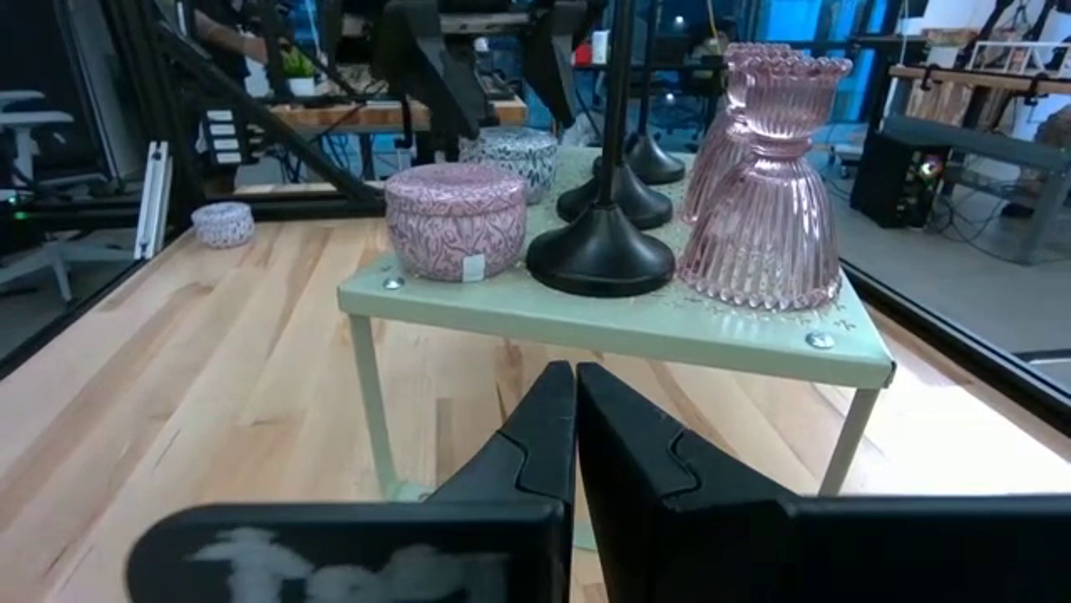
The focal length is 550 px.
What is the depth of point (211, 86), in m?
0.640
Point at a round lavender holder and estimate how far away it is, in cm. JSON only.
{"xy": [456, 201], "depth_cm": 21.8}
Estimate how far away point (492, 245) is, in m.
0.232
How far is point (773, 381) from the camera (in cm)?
40.5
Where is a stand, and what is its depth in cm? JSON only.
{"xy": [593, 258], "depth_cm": 22.9}
